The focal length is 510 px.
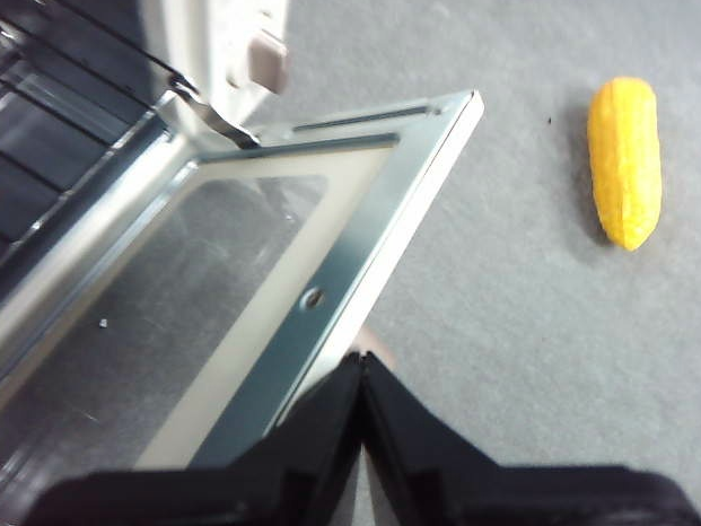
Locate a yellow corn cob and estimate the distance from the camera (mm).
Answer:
(625,160), 344 mm

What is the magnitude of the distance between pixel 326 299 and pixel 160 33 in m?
0.150

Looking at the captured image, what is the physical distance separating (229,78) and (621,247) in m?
0.278

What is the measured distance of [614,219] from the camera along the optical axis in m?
0.339

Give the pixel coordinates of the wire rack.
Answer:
(59, 62)

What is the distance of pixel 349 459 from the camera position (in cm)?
10.2

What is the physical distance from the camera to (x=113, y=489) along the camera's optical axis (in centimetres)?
5.5

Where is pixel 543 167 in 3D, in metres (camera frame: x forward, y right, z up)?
(0.365, 0.138, 0.068)

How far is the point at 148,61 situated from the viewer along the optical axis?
23.0 centimetres

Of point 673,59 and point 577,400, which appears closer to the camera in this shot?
point 577,400

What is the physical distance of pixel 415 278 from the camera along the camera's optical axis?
1.022ft

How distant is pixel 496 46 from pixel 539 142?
89mm

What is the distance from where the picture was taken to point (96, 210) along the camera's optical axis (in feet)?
0.800

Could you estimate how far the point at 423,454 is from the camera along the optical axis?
81 mm

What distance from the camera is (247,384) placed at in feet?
0.400

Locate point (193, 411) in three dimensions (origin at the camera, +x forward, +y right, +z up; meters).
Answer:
(0.140, -0.043, -0.040)

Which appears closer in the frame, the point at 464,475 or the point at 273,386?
the point at 464,475

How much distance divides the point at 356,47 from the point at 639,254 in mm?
247

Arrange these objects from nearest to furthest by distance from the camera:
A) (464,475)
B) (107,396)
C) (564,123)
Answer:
(464,475)
(107,396)
(564,123)
